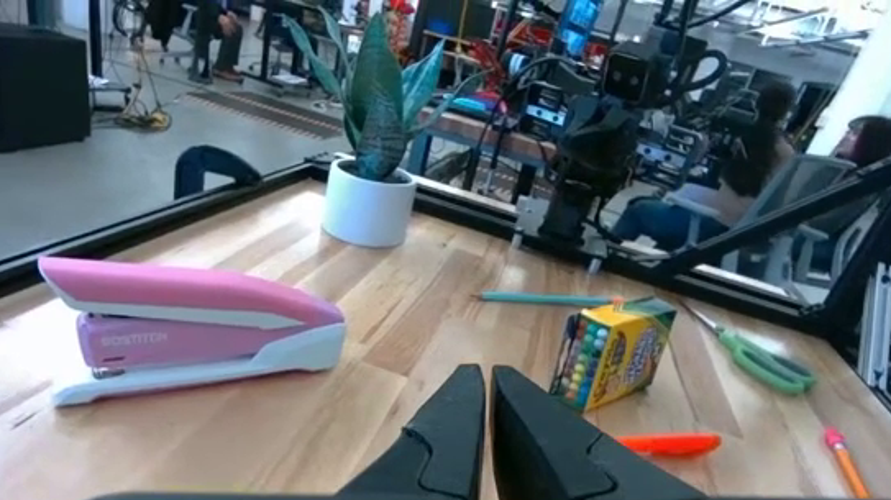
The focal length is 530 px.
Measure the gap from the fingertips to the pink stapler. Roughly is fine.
10 in
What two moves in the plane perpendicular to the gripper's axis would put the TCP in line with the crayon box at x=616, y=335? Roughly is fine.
right by 4 in, down by 4 in
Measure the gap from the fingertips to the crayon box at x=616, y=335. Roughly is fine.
12 in
